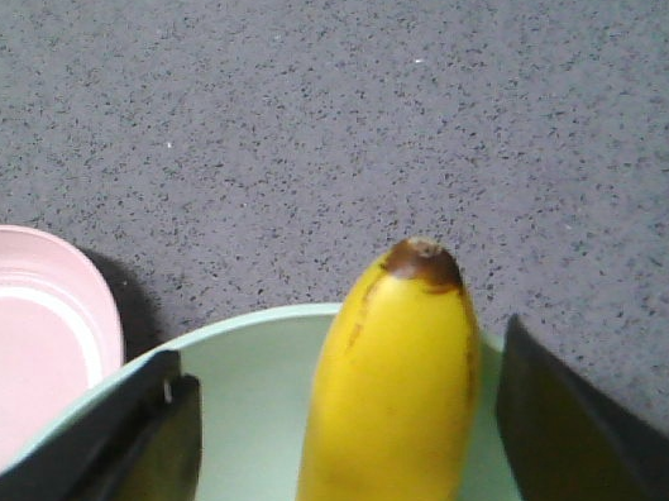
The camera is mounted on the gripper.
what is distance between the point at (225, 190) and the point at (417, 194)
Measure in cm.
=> 10.3 centimeters
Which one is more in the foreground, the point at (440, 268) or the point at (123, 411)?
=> the point at (123, 411)
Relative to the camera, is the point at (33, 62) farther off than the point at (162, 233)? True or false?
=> true
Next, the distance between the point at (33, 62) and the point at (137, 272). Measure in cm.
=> 21.6 centimeters
